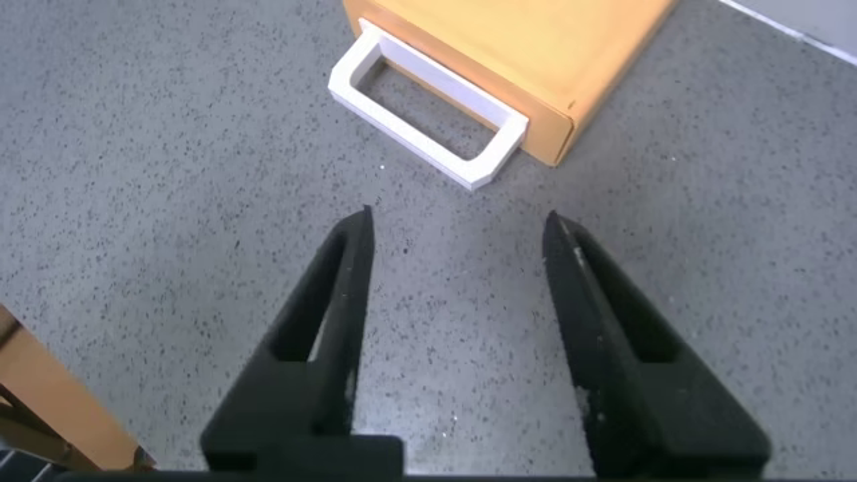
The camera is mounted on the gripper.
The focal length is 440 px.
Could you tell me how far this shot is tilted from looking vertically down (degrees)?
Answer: Around 15 deg
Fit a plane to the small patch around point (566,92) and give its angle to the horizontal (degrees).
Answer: Around 8 deg
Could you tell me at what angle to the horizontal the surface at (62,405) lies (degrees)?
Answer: Around 39 deg
